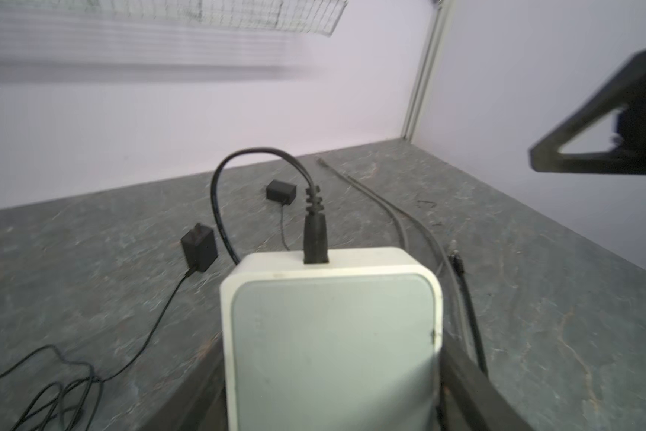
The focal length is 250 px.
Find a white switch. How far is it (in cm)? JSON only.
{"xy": [331, 332], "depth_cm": 7.9}
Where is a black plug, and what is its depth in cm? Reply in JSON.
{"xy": [315, 231], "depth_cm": 8.7}
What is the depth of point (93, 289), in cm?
30.5
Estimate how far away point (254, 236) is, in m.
0.41
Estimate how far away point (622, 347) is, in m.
0.32
